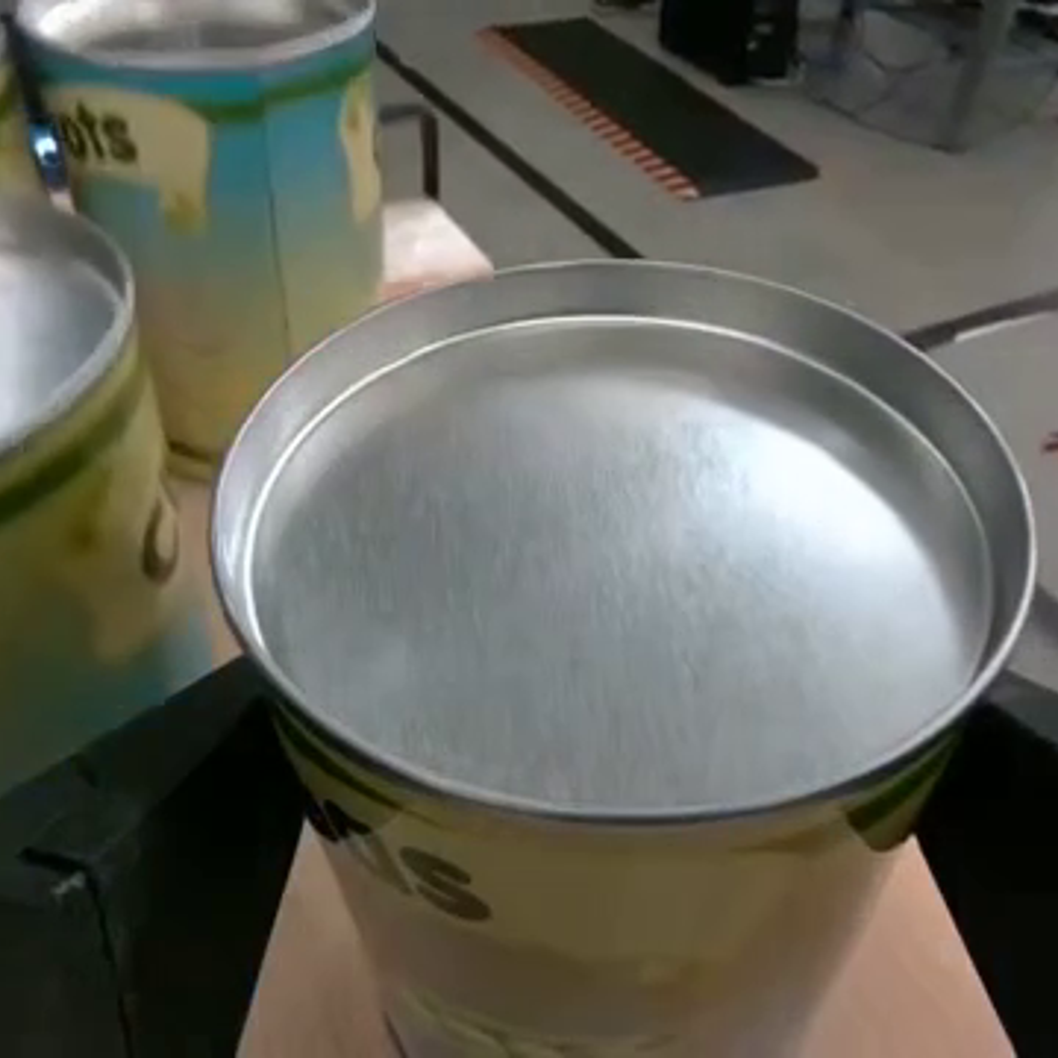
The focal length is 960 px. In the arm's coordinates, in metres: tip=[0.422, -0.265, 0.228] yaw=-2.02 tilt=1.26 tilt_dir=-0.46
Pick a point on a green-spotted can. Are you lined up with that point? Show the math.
Green-spotted can: pixel (204, 89)
Where the gripper would land, going straight down: (631, 692)
Error right in the image ~ -0.073 m
Error up in the image ~ 0.105 m
Image right, in the arm's axes = (cos(yaw), sin(yaw)) = (cos(-2.02), sin(-2.02)) = (-0.434, -0.901)
Image up, in the arm's axes = (-sin(yaw), cos(yaw)) = (0.901, -0.434)
Move = error right * image right + error up * image up = -0.073 * (-0.434, -0.901) + 0.105 * (0.901, -0.434) = (0.126, 0.020) m
Goal = tip + move = (0.422, -0.265) + (0.126, 0.020) = (0.548, -0.245) m
Length of the move = sqrt(0.126**2 + 0.020**2) = 0.128 m
Lined up (within 0.02 m)? 0.128 >= 0.02, so no
